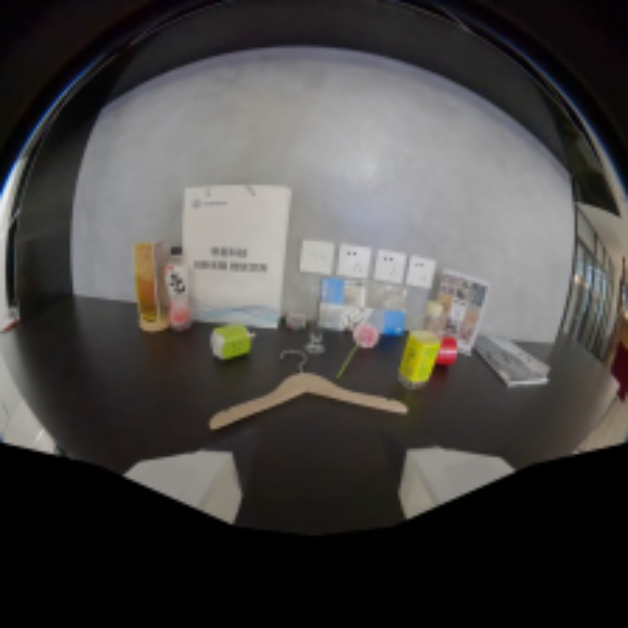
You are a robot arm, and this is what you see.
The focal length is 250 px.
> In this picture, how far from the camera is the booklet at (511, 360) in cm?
55.6 cm
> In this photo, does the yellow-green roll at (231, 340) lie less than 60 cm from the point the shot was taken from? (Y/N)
Y
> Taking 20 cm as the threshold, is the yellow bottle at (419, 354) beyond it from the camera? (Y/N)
Y
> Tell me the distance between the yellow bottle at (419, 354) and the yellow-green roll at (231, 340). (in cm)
35.0 cm
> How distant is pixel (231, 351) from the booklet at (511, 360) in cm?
77.7 cm
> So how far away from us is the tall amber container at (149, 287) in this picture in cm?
49.9 cm
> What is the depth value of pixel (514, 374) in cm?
48.1 cm
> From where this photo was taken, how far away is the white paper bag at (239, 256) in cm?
54.8 cm
